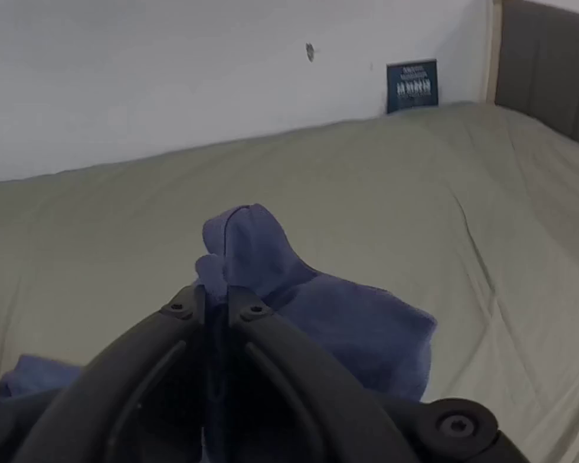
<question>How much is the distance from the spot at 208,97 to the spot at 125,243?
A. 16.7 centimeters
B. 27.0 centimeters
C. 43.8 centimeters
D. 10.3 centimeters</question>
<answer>C</answer>
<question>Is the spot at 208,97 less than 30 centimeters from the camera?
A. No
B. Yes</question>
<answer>A</answer>
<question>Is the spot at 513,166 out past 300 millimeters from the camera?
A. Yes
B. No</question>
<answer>A</answer>
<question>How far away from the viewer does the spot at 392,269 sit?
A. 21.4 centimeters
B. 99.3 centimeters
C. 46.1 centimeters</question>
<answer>C</answer>
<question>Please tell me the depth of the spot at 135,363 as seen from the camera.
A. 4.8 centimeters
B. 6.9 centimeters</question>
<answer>B</answer>
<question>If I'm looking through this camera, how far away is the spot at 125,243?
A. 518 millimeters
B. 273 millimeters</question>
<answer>A</answer>
